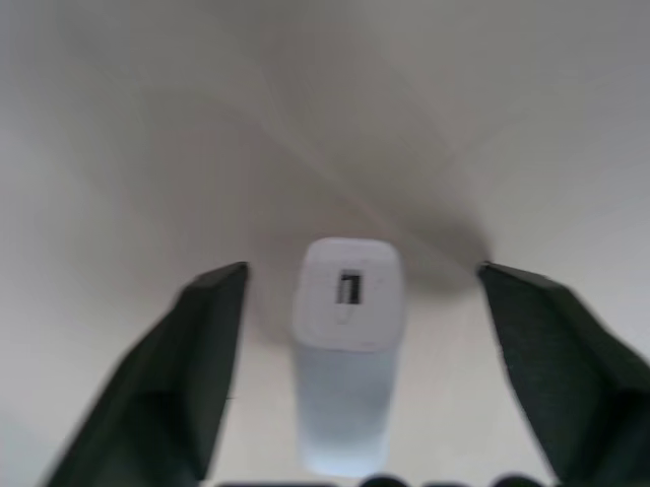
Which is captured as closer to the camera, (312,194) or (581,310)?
(581,310)

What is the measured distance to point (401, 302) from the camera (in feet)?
0.289

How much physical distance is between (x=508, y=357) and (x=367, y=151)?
57 mm

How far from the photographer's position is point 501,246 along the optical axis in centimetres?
10.0

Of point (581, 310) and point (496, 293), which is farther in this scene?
point (496, 293)

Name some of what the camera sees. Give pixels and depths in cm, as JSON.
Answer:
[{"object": "white charger", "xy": [345, 303], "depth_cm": 8.8}]

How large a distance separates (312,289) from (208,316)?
2.3 centimetres

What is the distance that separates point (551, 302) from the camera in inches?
2.91

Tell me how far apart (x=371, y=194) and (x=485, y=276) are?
0.110 feet

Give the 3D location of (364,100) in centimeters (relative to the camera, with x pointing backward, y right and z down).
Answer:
(-8.3, 0.8, -3.0)

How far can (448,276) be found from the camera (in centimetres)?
10.5

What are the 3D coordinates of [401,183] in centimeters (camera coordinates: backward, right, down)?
(-9.4, 1.8, -1.5)

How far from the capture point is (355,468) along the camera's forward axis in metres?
0.100

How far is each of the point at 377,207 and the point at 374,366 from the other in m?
0.038

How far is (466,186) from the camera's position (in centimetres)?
9.3

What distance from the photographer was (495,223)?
9.7cm

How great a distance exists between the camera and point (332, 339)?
3.23 inches
